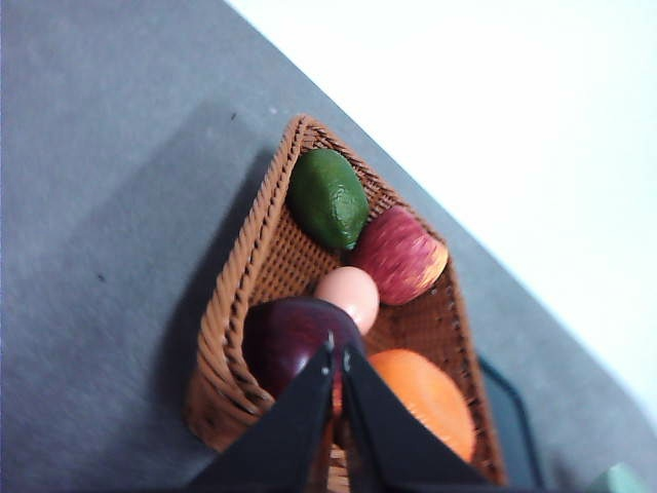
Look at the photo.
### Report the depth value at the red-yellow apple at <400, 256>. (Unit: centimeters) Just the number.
35.2

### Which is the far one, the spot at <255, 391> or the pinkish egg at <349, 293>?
pinkish egg at <349, 293>

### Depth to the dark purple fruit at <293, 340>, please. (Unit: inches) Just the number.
7.9

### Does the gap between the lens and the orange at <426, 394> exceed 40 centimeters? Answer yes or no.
No

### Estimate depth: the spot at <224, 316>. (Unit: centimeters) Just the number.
18.0

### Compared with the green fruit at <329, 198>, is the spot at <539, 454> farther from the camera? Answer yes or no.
Yes

